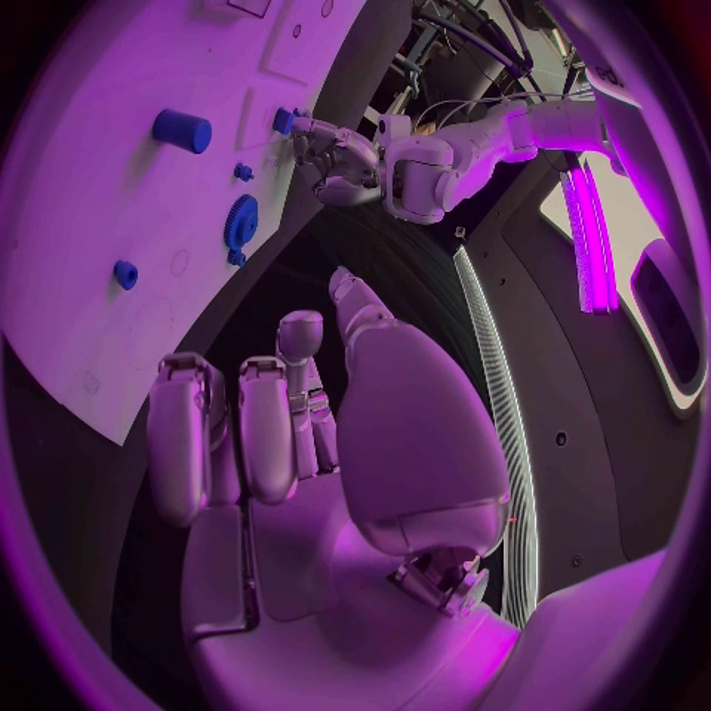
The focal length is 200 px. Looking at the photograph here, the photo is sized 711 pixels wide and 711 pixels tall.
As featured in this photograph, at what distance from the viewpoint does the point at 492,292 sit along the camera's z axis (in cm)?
189.7

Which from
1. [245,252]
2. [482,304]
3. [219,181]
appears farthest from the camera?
[482,304]

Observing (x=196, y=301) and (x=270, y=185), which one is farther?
(x=270, y=185)

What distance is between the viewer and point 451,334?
154.5 cm

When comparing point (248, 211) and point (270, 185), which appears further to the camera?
point (270, 185)

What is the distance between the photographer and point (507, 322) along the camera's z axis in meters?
1.640

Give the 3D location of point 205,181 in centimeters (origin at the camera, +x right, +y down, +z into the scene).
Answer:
(-13.1, -12.5, 12.5)

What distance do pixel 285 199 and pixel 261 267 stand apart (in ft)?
0.456

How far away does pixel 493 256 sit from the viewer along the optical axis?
6.534 ft

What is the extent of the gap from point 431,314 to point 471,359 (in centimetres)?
59.4

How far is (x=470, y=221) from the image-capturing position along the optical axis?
7.751 feet

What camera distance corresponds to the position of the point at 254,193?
0.218m

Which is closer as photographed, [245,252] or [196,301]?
[196,301]

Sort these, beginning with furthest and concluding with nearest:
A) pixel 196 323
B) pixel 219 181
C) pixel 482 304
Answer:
pixel 482 304, pixel 196 323, pixel 219 181

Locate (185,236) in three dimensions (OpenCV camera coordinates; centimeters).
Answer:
(-15.4, -8.9, 13.7)

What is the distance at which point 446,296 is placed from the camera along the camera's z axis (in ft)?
5.976

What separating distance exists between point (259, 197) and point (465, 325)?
83.23 inches

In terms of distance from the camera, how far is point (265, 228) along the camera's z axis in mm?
318

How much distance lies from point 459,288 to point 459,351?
1082 mm

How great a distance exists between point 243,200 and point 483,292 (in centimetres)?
252.6

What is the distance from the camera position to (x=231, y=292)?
311 mm

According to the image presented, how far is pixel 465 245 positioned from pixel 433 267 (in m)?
1.180

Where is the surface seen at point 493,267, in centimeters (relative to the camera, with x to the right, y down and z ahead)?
(175.1, -84.8, 196.3)
